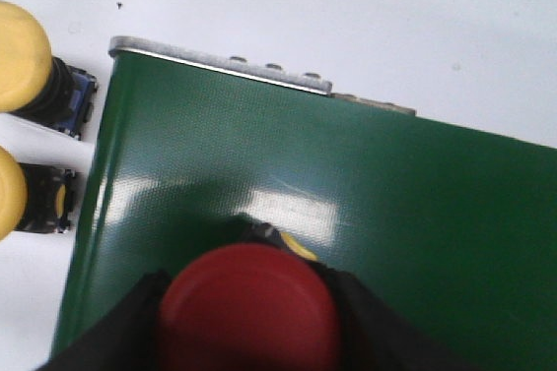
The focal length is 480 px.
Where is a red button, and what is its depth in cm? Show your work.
Location: (248, 334)
Edge pixels: (158, 341), (338, 341)
Apparent size = 338 - 158 = 180 px
Real size ≈ 3.8 cm
Distance = focal length · real size / apparent size = 480 · 3.8 / 180 = 10.1 cm
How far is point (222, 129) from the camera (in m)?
0.17
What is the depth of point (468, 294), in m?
0.18
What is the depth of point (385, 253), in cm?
17.5
